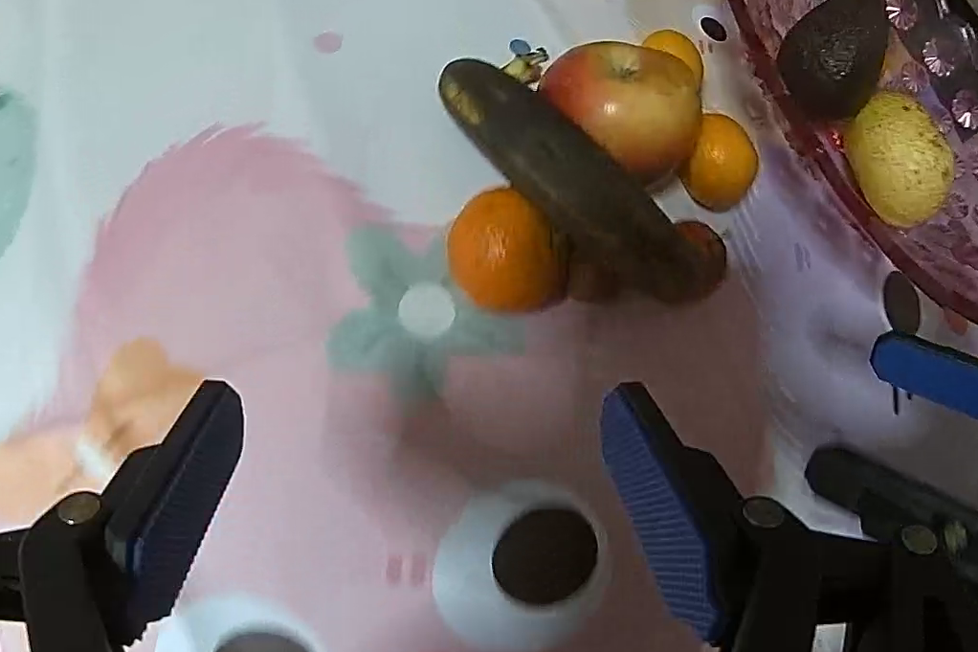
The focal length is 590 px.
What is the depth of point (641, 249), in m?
0.177
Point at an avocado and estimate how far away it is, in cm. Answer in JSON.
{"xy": [835, 51], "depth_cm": 22.8}
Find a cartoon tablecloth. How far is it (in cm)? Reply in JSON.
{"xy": [247, 89], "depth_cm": 24.6}
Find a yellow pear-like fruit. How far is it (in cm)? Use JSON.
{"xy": [898, 161], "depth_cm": 22.0}
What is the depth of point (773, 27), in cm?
28.5
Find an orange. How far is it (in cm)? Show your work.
Position in the image: (505, 252)
Edges: (474, 197), (531, 312)
Size in the image = √((531 - 474)² + (312 - 197)²) = 128 px
Real size ≈ 4.5 cm
Distance = focal length × real size / size in the image = 590 × 4.5 / 128 = 20.7 cm
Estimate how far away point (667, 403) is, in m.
0.217
